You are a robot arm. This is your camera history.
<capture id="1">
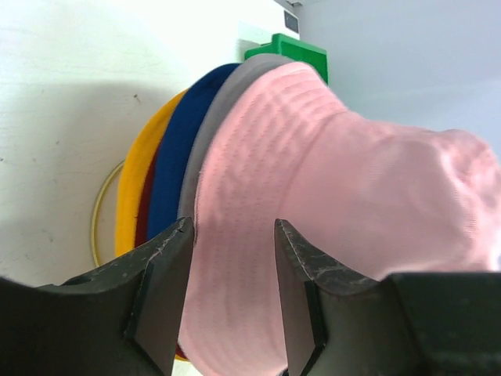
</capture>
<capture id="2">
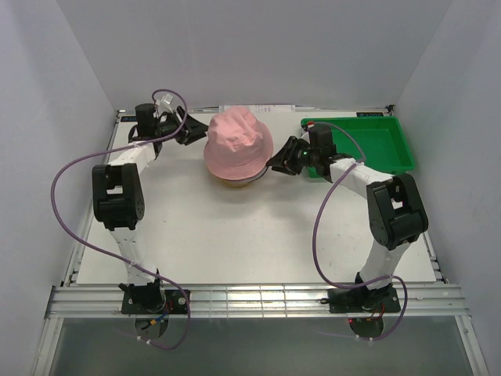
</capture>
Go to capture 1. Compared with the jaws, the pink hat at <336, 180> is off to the right.
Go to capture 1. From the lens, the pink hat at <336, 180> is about 16.1 centimeters away.
